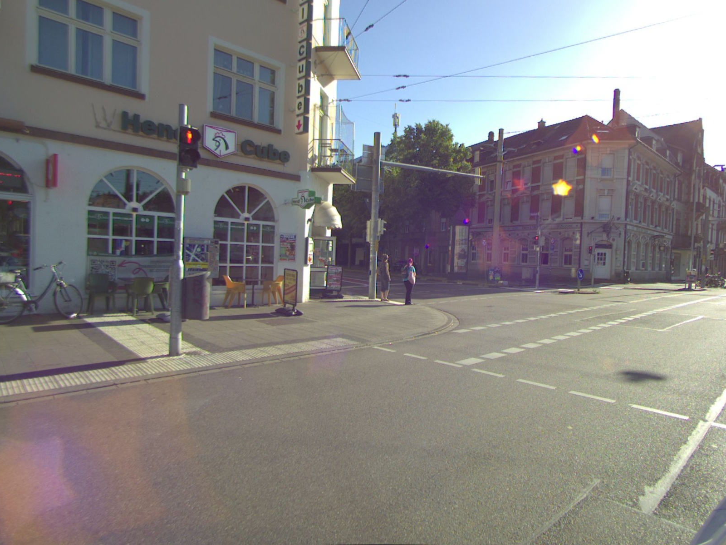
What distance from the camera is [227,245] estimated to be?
12943 mm

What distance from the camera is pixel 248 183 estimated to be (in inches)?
524

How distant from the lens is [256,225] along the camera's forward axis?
536 inches

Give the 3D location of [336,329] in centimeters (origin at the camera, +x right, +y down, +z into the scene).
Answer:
(-54, 111, 918)

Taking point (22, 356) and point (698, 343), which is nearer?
point (22, 356)

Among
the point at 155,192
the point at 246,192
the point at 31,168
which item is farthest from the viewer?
the point at 155,192

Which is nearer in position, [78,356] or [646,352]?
[78,356]

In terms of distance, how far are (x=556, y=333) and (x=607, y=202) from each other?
103ft

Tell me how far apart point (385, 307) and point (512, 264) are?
1300 inches

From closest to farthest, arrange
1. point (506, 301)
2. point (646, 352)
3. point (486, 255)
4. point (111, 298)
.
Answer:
point (646, 352), point (111, 298), point (506, 301), point (486, 255)

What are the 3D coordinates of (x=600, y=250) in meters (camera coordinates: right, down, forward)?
(19.44, -1.70, 36.08)

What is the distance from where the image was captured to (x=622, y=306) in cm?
1553

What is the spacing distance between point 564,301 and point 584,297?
2.63 metres

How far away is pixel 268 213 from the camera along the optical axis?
574 inches

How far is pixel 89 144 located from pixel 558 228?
36.6 metres

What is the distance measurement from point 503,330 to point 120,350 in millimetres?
7245

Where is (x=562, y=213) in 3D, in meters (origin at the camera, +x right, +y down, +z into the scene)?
(17.27, -4.93, 38.30)

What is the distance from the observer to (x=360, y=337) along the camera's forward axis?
27.7ft

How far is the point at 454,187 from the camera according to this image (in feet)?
126

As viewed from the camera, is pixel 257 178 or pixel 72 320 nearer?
pixel 72 320

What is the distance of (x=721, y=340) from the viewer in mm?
8665

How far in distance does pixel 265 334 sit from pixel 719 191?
73.9 meters

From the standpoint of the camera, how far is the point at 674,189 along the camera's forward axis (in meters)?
45.2
